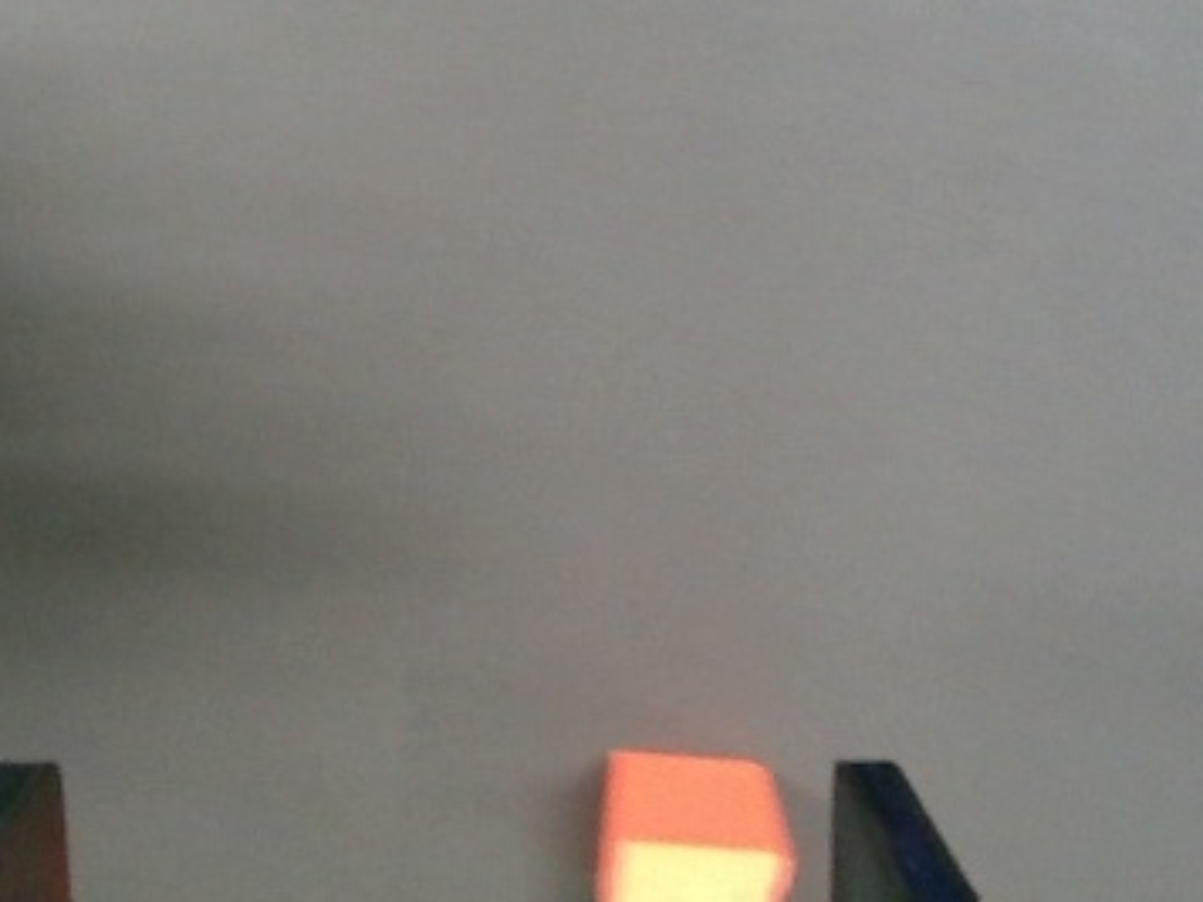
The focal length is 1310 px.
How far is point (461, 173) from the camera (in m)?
0.481
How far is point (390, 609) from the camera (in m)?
0.525
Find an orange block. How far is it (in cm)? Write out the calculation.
Location: (691, 846)
Edge pixels: (598, 867), (787, 881)
Size in pixels = sqrt((787 - 598)^2 + (881 - 867)^2) = 190 px
Real size: about 7.1 cm
Distance from the camera = focal length * real size / size in pixels = 1310 * 7.1 / 190 = 49.0 cm
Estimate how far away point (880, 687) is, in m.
0.527
